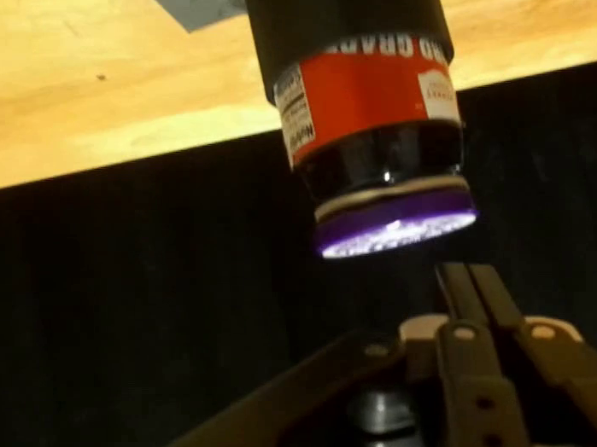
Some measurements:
Of point <416, 426> and point <493, 63>, the one nearer the lens is point <416, 426>.
The estimated distance from point <371, 341> to point <558, 377> is 3 cm.
From the camera's viewpoint, the closer of point <388, 60> and point <567, 351> is point <567, 351>.
Point <558, 377> and point <242, 354> differ in depth, and the closer of them is point <558, 377>.
Seen from the camera, point <371, 341> lies at a depth of 12 cm.
